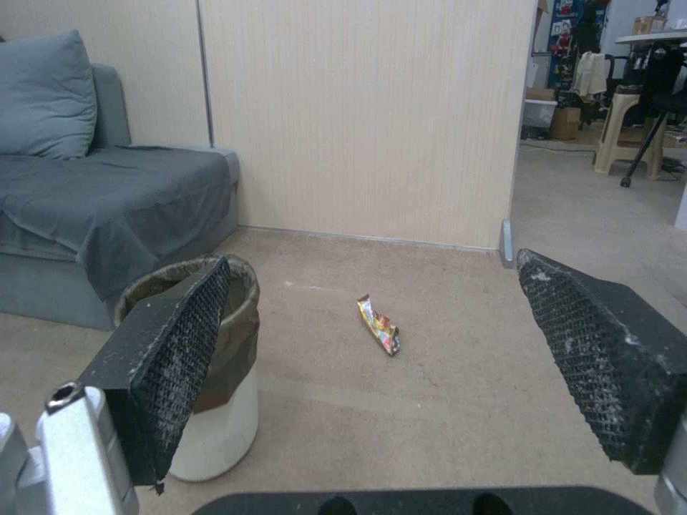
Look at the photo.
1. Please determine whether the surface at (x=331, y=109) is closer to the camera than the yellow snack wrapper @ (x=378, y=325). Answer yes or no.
No.
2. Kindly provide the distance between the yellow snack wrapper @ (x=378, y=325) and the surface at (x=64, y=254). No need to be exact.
3ft.
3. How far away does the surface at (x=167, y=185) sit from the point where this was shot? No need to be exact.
4ft.
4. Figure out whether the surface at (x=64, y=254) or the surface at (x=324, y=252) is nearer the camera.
The surface at (x=64, y=254).
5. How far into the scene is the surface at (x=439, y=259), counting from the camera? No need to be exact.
5ft.
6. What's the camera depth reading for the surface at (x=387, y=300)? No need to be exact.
4ft.
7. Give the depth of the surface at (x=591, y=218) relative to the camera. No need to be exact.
6ft.
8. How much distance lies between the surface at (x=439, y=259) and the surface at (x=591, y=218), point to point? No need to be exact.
3ft.
